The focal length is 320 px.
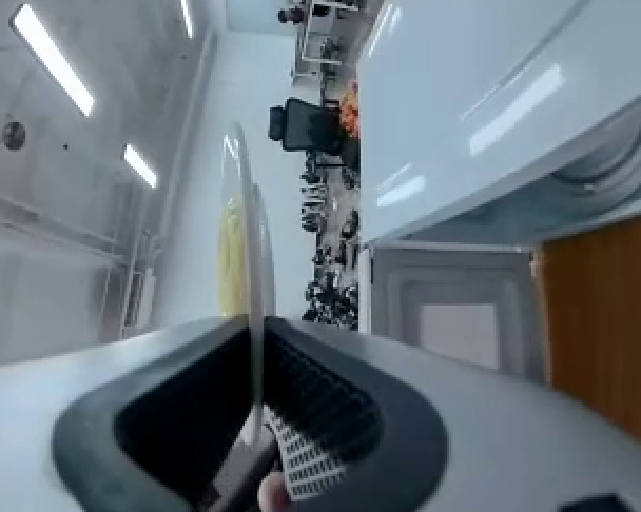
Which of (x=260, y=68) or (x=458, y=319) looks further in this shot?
(x=260, y=68)

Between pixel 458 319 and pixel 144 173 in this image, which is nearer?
pixel 458 319

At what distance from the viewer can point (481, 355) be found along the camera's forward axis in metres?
0.39

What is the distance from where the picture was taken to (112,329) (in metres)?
4.27

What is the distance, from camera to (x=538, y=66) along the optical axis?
119 mm

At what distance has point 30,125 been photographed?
2141 millimetres

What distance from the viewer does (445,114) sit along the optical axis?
0.20 metres

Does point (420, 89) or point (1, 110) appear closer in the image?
point (420, 89)

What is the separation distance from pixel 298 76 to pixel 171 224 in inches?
137.66

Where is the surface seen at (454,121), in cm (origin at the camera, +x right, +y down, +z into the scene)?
(9.1, -8.4, 19.3)

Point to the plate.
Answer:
[249, 232]

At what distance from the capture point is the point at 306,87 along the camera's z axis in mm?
5192

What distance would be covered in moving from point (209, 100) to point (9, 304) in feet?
14.45

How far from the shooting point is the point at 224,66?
16.189ft

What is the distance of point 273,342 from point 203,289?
17.269 ft

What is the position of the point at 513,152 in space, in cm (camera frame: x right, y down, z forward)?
(9.9, -4.6, 14.7)

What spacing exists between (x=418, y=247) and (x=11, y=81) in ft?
11.37

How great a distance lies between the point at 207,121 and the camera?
491.2 cm
